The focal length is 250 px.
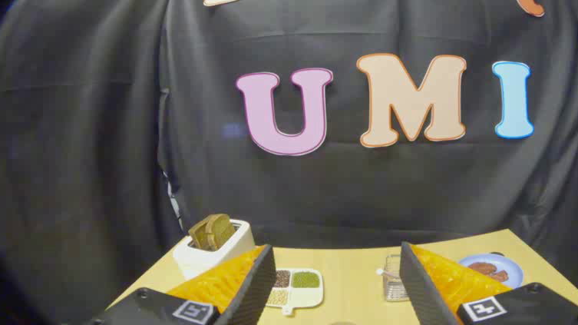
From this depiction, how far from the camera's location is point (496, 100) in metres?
0.584

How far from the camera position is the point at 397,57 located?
0.625m

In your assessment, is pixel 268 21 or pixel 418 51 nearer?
pixel 418 51

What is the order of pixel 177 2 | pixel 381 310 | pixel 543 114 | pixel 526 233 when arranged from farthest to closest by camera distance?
pixel 177 2 > pixel 526 233 > pixel 543 114 > pixel 381 310

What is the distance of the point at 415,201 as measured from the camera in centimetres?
72.5

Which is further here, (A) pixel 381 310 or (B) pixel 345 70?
(B) pixel 345 70

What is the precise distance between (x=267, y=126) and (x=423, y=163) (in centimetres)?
50.2

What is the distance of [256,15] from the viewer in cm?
69.4

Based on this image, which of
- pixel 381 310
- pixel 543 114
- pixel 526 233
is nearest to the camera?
pixel 381 310

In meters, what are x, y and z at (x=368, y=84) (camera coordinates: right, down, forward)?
(0.223, -0.261, 0.667)

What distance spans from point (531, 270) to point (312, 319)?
57.6cm

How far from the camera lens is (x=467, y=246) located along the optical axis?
55.9cm

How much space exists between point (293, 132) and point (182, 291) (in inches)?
27.41

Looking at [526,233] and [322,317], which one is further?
[526,233]

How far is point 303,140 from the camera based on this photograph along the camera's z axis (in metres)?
0.760

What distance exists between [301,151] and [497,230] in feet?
2.555

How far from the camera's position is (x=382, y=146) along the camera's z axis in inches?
27.95

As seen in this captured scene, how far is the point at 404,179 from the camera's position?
71.7 centimetres

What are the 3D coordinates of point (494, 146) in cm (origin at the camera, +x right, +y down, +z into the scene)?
(66.1, -5.3, 61.7)

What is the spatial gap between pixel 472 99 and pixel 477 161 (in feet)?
0.777

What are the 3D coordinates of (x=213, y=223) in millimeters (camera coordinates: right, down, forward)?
(-175, 156, 533)

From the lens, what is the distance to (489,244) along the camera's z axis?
53.1 centimetres

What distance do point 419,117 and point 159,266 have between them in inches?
36.91
